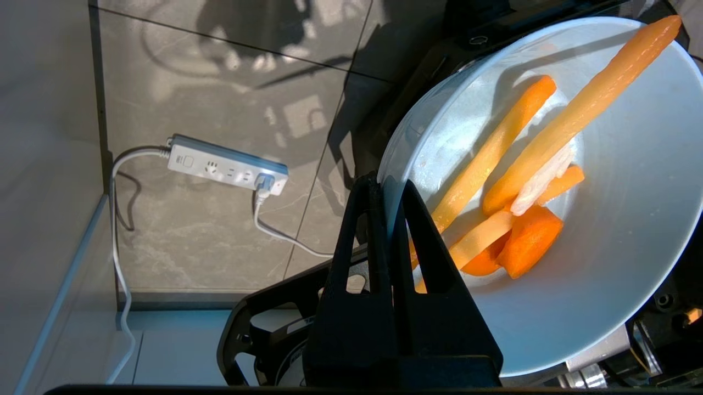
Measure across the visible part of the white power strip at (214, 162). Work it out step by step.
Real size ≈ 20.6 cm
Endpoints: (170, 151), (286, 181)
Size in the image = √((286 - 170)² + (181 - 151)²) = 120 px
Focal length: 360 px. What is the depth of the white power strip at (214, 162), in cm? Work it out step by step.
Depth = focal length · real size / size in the image = 360 · 20.6 / 120 = 61.8 cm
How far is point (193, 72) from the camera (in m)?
0.56
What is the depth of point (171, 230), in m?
0.73
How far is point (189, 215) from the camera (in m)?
0.72
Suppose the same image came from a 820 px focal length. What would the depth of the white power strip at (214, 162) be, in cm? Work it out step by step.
Depth = focal length · real size / size in the image = 820 · 20.6 / 120 = 140.8 cm
